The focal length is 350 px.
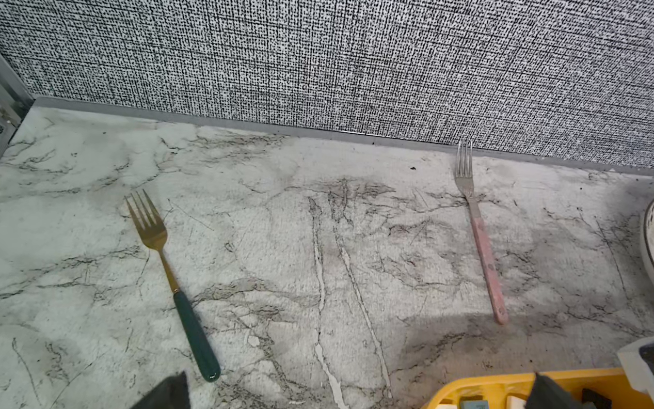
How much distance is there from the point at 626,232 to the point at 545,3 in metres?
0.293

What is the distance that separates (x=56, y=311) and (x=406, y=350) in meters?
0.318

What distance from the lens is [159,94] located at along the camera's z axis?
1.441 feet

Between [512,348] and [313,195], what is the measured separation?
25.8cm

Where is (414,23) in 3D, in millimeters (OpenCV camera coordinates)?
(94, -179, 356)

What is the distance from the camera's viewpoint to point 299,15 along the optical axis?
1.170 ft

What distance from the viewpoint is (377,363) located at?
0.327m

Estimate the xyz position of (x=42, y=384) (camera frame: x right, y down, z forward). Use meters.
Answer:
(-0.228, 0.136, 0.299)

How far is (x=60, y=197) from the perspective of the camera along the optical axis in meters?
0.372

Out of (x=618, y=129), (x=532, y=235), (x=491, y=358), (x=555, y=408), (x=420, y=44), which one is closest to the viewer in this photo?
(x=555, y=408)

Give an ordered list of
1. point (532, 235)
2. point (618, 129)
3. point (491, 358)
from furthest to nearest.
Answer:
point (618, 129) > point (532, 235) > point (491, 358)

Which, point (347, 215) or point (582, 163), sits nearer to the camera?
point (347, 215)

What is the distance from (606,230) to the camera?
419 millimetres

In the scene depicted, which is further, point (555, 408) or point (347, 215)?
point (347, 215)

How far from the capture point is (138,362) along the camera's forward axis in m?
0.312

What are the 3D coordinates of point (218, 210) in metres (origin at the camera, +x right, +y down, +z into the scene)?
(-0.115, 0.006, 0.382)

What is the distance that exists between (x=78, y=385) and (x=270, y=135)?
0.289 meters

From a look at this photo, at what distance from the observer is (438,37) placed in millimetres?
365

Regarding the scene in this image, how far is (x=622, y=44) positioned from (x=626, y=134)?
6.11 inches

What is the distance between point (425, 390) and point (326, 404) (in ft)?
0.304

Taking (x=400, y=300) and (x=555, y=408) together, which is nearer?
(x=555, y=408)

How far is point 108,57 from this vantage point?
40.7cm

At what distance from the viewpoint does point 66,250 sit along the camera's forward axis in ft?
1.142
